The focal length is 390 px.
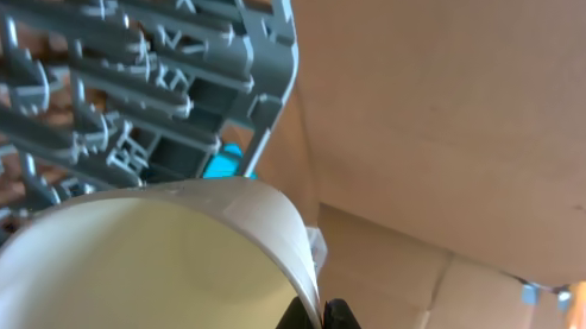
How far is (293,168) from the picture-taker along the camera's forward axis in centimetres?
83.6

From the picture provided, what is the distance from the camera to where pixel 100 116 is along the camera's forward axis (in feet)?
0.915

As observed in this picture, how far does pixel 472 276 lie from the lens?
128.2 cm

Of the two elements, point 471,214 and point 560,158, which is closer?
point 560,158

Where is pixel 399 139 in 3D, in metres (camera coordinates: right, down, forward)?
(0.197, -0.046, 0.701)

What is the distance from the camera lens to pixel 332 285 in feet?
4.301

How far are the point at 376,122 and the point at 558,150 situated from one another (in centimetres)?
28.4

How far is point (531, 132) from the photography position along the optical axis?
515 millimetres

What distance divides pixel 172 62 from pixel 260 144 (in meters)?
0.095

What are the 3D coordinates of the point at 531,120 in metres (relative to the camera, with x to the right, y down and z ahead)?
(0.318, -0.059, 0.493)

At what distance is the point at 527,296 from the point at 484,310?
159 mm

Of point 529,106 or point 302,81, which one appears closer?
point 529,106

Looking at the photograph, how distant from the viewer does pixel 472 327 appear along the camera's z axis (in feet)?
4.043

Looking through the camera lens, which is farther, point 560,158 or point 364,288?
point 364,288

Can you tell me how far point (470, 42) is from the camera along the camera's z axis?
424 mm

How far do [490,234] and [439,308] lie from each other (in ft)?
1.389

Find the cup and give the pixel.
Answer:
[127, 284]

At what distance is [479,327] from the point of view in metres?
1.231
